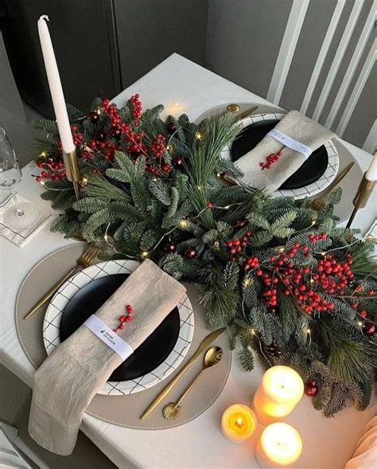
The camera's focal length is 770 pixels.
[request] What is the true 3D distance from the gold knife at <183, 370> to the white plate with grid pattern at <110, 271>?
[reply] 0.8 ft
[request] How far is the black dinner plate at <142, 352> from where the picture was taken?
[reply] 4.2 ft
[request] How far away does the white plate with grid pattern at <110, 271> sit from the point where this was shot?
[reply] 4.6 ft
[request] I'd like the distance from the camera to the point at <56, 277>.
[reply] 4.6 ft
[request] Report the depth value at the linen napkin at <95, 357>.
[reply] 4.1 ft
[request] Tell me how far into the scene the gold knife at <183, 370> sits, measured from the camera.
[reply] 4.2 ft
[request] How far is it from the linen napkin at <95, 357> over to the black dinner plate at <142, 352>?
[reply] 0.3 ft
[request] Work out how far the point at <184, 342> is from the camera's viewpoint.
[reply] 4.3 ft
